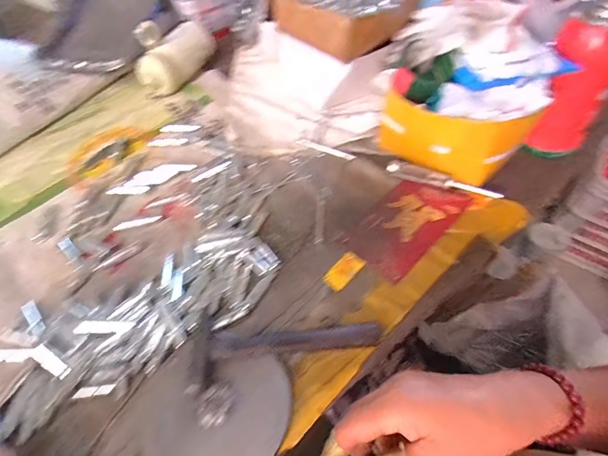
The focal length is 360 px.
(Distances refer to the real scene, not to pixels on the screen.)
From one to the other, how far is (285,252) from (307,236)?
0.036 m

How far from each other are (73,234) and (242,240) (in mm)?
213

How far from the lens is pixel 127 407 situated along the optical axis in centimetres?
32.0

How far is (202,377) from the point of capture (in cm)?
31.1

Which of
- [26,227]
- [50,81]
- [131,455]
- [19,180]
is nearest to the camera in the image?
[131,455]

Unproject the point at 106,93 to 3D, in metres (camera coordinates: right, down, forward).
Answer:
(-0.336, -0.229, 0.607)

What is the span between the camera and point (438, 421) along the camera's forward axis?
255 mm

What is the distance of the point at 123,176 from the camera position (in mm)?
500

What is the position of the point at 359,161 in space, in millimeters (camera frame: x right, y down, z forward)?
(78, -93, 500)

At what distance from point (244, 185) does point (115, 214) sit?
0.553 feet

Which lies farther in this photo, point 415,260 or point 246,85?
point 246,85

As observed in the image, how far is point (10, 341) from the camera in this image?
358mm

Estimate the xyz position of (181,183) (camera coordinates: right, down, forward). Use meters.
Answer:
(-0.166, -0.060, 0.485)

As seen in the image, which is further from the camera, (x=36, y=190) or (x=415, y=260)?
(x=36, y=190)

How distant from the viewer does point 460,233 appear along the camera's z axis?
0.412m

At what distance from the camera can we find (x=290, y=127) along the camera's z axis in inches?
21.48

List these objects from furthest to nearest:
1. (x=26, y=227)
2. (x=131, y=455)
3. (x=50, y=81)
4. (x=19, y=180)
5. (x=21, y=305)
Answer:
1. (x=50, y=81)
2. (x=19, y=180)
3. (x=26, y=227)
4. (x=21, y=305)
5. (x=131, y=455)

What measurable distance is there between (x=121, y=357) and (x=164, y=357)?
3.9 cm

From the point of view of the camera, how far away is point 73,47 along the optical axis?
24.86 inches

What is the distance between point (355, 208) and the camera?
1.466 feet

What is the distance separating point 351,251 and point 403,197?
0.342ft

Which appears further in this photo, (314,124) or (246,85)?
(246,85)

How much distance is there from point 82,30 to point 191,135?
338 mm
